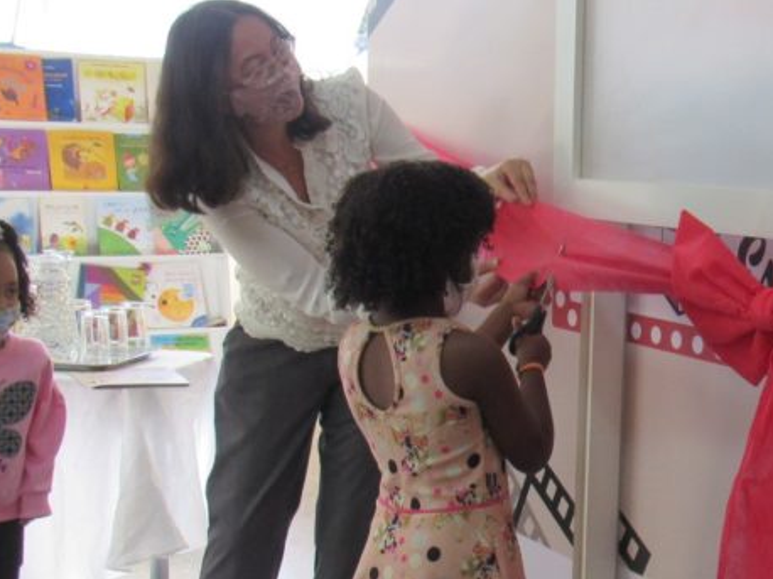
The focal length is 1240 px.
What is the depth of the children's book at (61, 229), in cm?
464.5
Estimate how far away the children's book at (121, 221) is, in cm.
472.7
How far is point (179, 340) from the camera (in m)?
4.67
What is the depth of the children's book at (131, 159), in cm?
477.0
